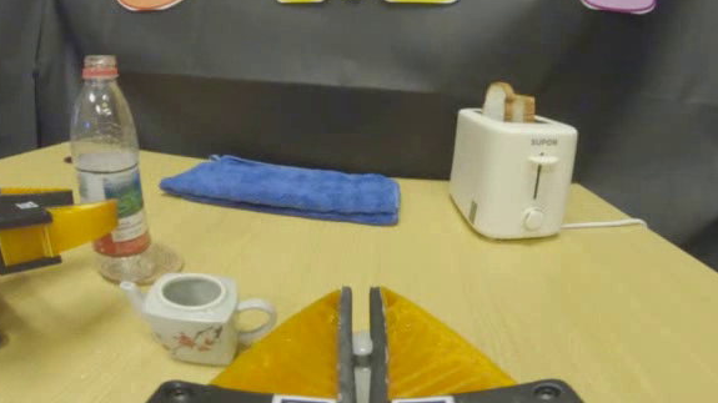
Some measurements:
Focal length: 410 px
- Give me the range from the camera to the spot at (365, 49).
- 72.8 centimetres
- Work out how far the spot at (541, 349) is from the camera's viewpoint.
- 29.0 centimetres
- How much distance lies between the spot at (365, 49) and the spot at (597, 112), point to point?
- 46.6 centimetres
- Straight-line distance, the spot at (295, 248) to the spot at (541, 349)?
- 30.0 centimetres
